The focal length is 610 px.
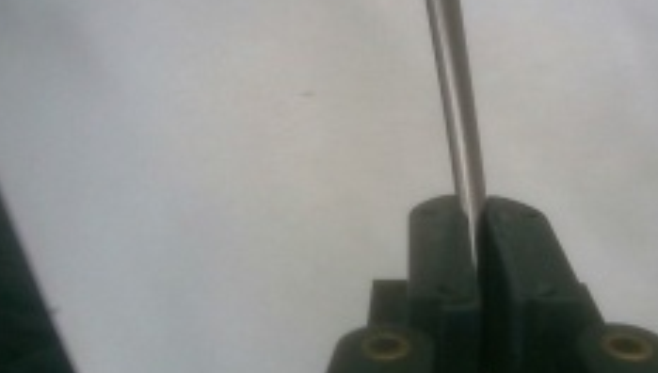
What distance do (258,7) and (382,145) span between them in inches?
2.95

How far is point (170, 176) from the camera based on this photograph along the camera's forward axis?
0.746 feet

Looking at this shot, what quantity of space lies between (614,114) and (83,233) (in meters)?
0.187

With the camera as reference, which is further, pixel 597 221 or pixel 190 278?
pixel 190 278

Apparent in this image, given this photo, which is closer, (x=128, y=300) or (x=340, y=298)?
(x=340, y=298)

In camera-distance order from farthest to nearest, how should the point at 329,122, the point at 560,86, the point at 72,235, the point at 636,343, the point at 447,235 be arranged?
the point at 72,235, the point at 329,122, the point at 560,86, the point at 447,235, the point at 636,343

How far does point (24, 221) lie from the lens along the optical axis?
0.243 m

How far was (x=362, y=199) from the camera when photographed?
0.202 m

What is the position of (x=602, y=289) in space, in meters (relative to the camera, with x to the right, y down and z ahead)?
(0.080, 0.030, 0.169)

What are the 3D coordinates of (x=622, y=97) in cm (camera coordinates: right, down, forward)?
(9.2, -2.8, 18.2)

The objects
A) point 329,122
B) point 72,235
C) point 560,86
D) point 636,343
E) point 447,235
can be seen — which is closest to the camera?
point 636,343

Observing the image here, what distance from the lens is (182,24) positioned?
24.3 centimetres

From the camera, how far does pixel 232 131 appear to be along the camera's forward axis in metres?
0.224

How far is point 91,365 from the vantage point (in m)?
0.218

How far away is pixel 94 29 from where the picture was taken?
0.842 ft

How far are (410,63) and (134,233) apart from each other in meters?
0.113

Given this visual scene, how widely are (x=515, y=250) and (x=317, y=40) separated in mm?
153

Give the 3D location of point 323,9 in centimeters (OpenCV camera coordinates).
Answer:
(-0.1, -6.4, 22.5)

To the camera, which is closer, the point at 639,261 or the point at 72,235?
the point at 639,261

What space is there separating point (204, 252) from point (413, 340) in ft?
0.500

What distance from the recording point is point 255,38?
23.1cm

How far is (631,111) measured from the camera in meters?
0.180

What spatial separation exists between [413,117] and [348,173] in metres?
0.029
